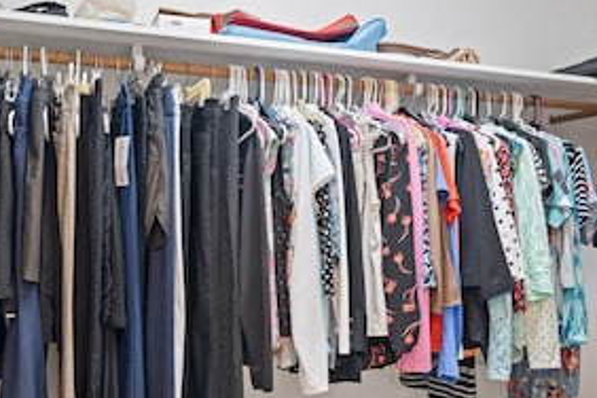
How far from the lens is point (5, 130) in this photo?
4.52ft

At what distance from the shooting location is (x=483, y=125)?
76.6 inches

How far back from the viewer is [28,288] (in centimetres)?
132

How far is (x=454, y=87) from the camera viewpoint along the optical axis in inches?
83.9

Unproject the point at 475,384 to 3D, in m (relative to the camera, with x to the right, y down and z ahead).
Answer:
(0.69, 0.74, 2.38)

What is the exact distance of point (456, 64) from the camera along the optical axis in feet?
6.57

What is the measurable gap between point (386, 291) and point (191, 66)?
84 cm

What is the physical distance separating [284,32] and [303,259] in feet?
2.33

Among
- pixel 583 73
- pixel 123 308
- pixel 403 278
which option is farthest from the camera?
pixel 583 73

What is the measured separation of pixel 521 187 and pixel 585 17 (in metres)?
1.40

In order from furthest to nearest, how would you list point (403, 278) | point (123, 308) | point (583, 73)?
point (583, 73)
point (403, 278)
point (123, 308)

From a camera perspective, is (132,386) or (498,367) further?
(498,367)

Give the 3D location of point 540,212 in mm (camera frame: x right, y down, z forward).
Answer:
(724, 45, 1841)

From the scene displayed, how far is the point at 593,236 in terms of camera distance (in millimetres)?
2047

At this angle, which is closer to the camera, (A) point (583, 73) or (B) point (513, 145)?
(B) point (513, 145)

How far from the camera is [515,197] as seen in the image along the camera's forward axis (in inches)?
72.8

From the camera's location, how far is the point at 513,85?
2.29 m

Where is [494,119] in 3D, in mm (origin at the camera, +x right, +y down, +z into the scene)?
(654, -262, 2072)

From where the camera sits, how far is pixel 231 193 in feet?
4.85

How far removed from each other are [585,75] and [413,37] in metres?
0.65

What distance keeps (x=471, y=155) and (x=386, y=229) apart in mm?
353

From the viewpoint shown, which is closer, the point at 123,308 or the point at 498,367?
the point at 123,308

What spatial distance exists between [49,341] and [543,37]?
7.81 ft
